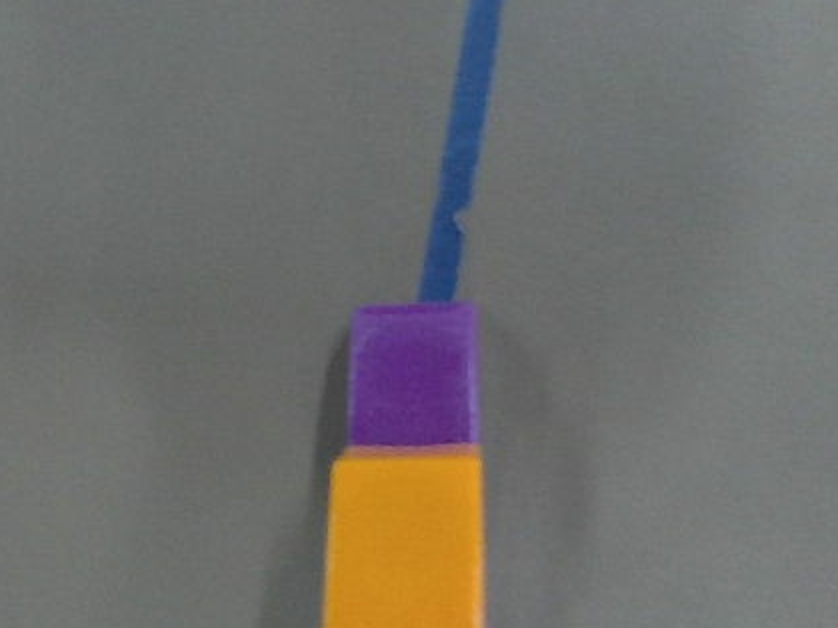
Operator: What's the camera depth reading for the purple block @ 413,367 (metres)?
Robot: Close to 0.237 metres.
